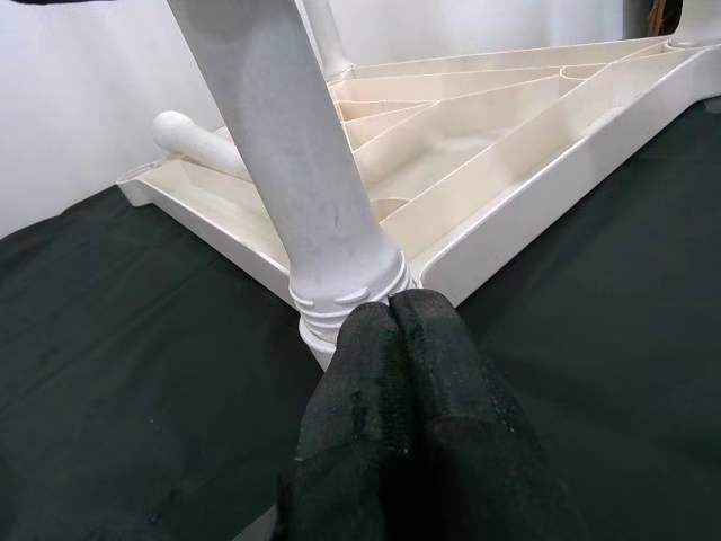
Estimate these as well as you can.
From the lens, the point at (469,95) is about 31.7 cm away.
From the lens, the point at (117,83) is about 59.9 cm away.
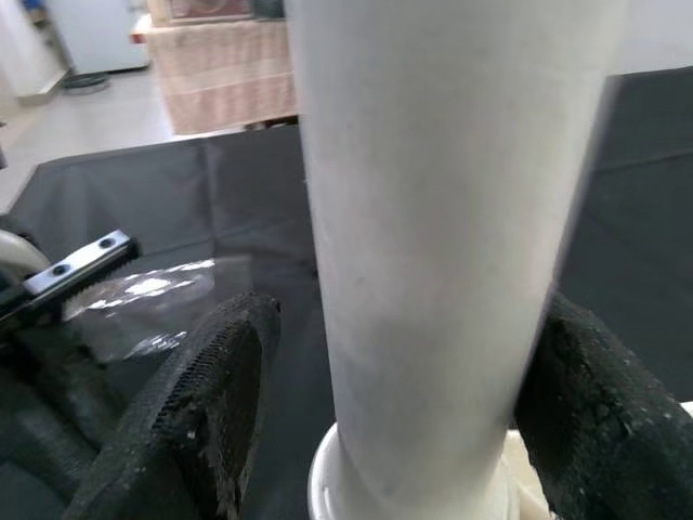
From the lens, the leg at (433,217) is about 5.1 cm away.
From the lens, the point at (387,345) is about 6.3 cm away.
